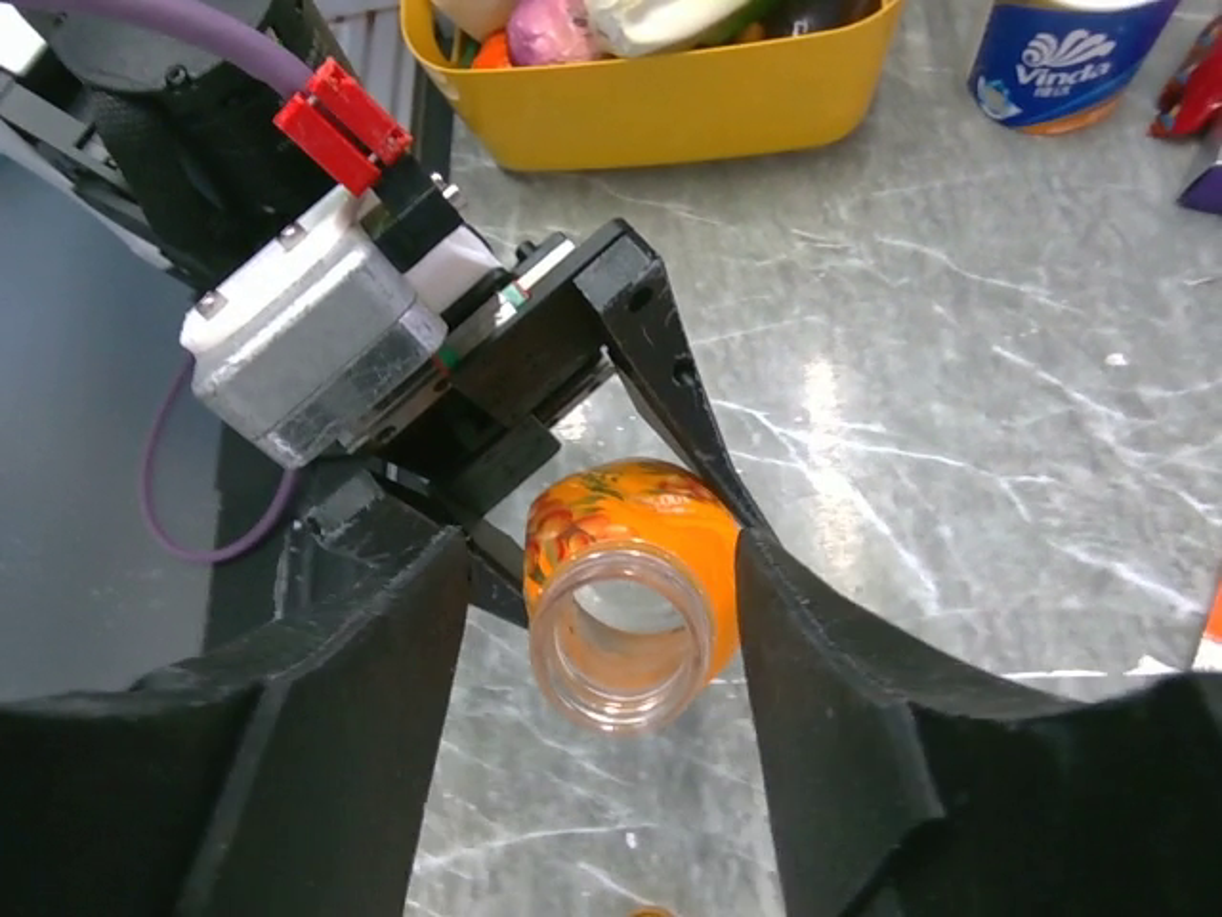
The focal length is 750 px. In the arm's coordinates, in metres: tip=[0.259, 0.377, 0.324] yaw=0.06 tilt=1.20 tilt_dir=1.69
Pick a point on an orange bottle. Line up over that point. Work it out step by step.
Orange bottle: pixel (631, 539)
Spot straight below the gripper: (625, 572)
Gap right in the image ~ 0.000 m
Gap up in the image ~ 0.010 m
Image right, in the arm's axes = (cos(yaw), sin(yaw)) = (cos(0.06), sin(0.06)) = (0.998, 0.060)
Image up, in the arm's axes = (-sin(yaw), cos(yaw)) = (-0.060, 0.998)
Move = gap right * image right + gap up * image up = 0.000 * (0.998, 0.060) + 0.010 * (-0.060, 0.998) = (-0.001, 0.010) m
Goal = tip + move = (0.259, 0.377) + (-0.001, 0.010) = (0.258, 0.387) m
Distance to move = sqrt((-0.001)**2 + 0.010**2) = 0.010 m
Lined up before the move (within 0.02 m)? 0.010 < 0.02, so yes
